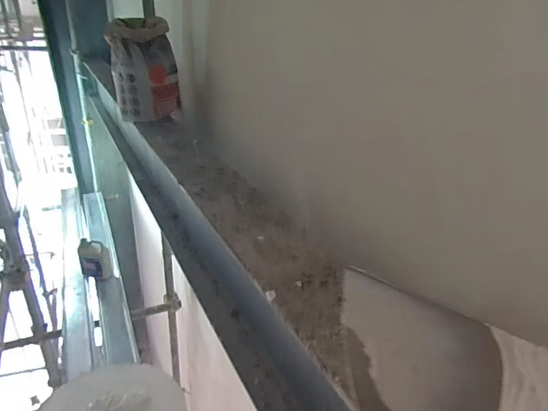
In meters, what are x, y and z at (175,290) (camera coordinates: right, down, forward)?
(-0.553, 0.474, 2.199)

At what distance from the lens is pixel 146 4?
1.604m

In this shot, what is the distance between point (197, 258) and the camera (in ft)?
3.449

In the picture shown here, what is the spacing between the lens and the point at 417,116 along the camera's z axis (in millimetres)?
878

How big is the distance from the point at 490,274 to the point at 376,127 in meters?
0.394

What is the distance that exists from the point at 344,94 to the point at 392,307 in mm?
817

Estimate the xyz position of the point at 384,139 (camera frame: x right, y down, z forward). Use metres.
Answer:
(0.255, -0.152, 0.903)

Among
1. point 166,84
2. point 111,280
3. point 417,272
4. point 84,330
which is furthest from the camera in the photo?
point 111,280

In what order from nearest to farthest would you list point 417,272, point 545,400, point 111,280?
point 545,400
point 417,272
point 111,280

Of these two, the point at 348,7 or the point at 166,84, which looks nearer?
the point at 348,7

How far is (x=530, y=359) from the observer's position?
136 millimetres

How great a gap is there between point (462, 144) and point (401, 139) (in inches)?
5.04

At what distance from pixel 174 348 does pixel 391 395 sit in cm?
241.1

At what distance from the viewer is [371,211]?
90.1 cm

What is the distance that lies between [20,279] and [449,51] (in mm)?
2122

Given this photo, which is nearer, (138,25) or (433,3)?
(433,3)

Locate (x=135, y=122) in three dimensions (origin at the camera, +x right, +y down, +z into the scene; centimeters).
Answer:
(-48.2, -28.9, 136.4)

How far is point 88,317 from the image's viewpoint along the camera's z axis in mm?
2140

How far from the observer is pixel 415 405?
6.33 inches

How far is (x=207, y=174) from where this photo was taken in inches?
36.18

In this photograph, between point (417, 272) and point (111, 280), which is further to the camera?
point (111, 280)

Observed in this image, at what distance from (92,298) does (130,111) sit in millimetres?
1321

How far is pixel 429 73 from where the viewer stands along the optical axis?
0.861m
